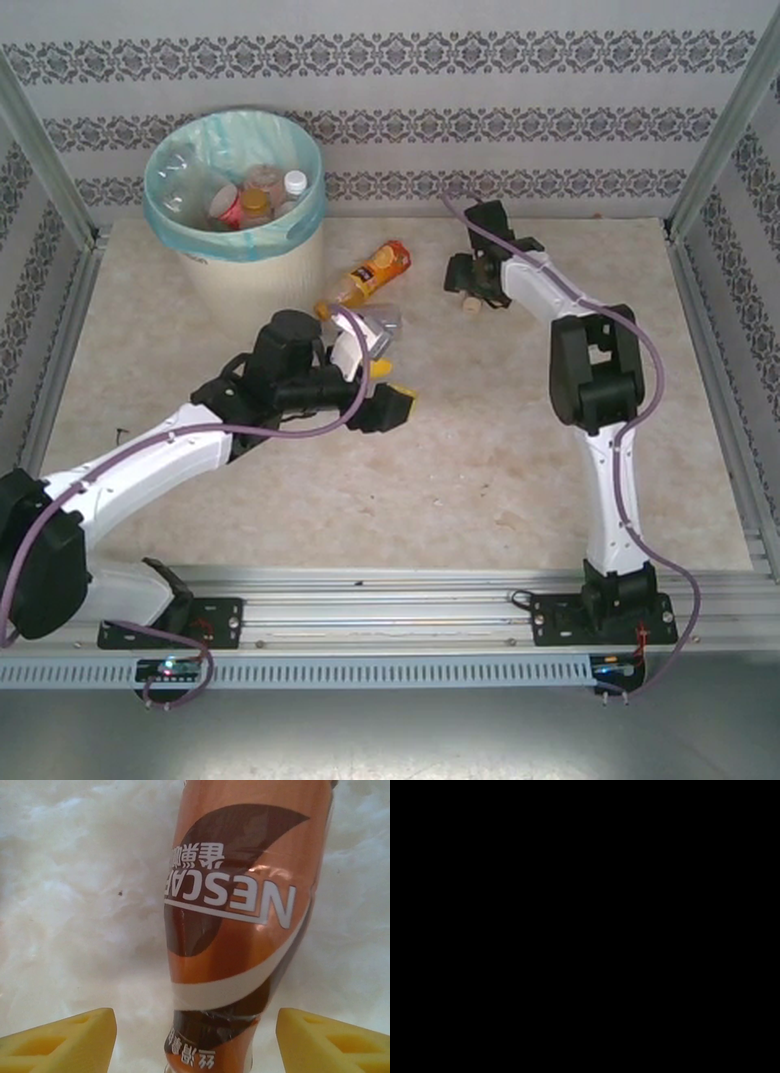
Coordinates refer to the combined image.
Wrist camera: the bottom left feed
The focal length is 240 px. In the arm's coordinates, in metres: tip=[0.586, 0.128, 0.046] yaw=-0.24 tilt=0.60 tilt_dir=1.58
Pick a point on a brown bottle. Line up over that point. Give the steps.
Brown bottle: pixel (237, 902)
Spot straight below the gripper: (196, 1019)
Offset right in the image ≈ 0.017 m
Offset up in the image ≈ 0.039 m
Image right, in the arm's axes = (cos(yaw), sin(yaw)) = (cos(-0.24), sin(-0.24)) = (0.971, -0.238)
Image up, in the arm's axes = (-sin(yaw), cos(yaw)) = (0.238, 0.971)
Move = offset right × image right + offset up × image up = 0.017 × (0.971, -0.238) + 0.039 × (0.238, 0.971) = (0.026, 0.034) m
New position = tip + move = (0.586, 0.128) + (0.026, 0.034) = (0.612, 0.162) m
Distance to move = √(0.026² + 0.034²) = 0.043 m
Lined up before the move (within 0.02 m)? 0.043 ≥ 0.02, so no
